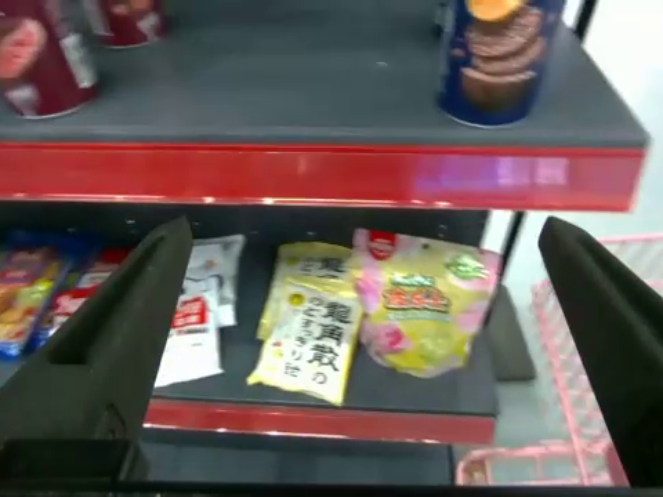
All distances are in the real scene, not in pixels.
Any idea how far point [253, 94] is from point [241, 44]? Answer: ~11 centimeters
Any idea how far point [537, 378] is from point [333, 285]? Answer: ~73 centimeters
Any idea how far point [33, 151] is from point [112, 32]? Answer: ~16 centimeters
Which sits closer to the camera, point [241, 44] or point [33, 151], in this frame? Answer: point [33, 151]
